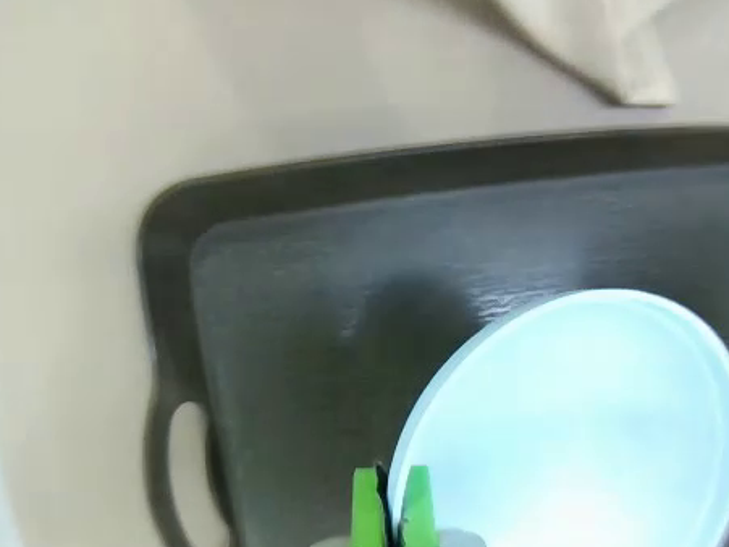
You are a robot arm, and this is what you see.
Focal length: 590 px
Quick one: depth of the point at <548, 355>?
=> 15.6 centimeters
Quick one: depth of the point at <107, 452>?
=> 25.6 centimeters
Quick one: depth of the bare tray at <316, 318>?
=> 27.3 centimeters
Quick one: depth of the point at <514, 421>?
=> 15.8 centimeters
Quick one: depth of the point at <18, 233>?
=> 24.6 centimeters
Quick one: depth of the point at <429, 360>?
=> 27.9 centimeters
